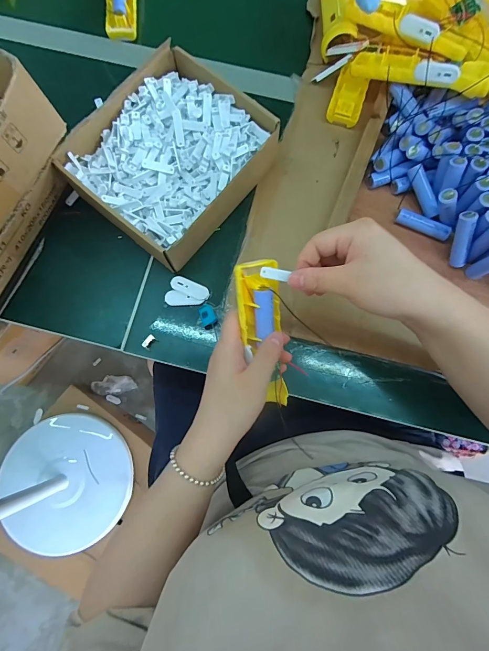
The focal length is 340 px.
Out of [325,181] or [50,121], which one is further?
[325,181]

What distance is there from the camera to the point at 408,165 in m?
0.41

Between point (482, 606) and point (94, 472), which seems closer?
point (482, 606)

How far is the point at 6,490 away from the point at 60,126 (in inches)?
39.69

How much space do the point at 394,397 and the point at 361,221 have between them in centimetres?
22.7

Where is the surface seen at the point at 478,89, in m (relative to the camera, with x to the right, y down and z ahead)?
(0.275, -0.278, 0.394)

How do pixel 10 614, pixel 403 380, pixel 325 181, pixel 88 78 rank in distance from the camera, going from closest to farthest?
pixel 403 380 → pixel 325 181 → pixel 88 78 → pixel 10 614

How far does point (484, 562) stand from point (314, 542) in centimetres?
10.2

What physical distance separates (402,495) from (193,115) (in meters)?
0.44

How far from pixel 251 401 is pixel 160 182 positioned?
28.2 centimetres

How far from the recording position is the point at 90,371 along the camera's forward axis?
1.10 metres

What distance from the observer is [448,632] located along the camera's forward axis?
0.17 meters

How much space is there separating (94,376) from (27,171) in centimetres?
87.0

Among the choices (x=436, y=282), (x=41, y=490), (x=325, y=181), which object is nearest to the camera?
(x=436, y=282)

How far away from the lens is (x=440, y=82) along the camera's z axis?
39.8 cm

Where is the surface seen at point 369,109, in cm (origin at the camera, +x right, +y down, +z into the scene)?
(17.2, -29.7, 46.0)

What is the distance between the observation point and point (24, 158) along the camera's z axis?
1.071ft

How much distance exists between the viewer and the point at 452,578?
196 mm

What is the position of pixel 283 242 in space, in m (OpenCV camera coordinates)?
(0.049, -0.107, 0.430)

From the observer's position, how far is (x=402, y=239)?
429mm

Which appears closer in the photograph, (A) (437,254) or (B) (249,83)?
(A) (437,254)

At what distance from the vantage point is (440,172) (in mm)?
402

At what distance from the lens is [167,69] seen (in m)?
0.42
